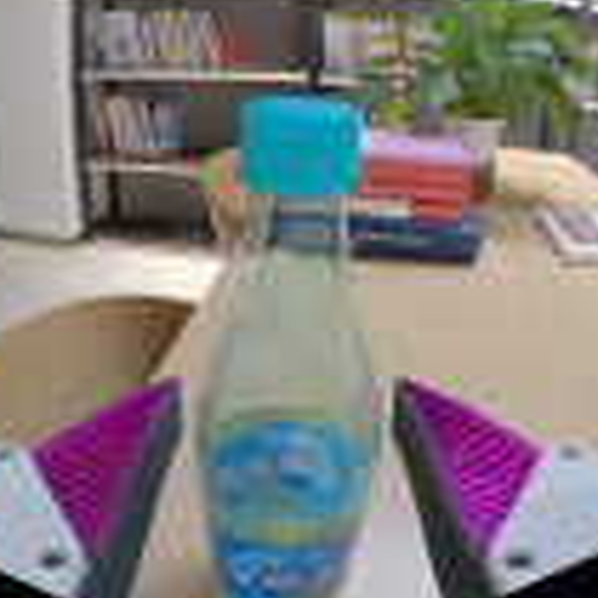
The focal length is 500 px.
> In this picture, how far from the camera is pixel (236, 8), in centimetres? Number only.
191.4
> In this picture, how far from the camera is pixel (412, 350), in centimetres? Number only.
41.1
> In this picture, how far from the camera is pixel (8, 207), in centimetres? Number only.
219.8
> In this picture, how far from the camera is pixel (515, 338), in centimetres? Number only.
42.4
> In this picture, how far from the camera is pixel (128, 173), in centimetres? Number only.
244.4
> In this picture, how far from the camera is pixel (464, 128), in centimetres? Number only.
71.2
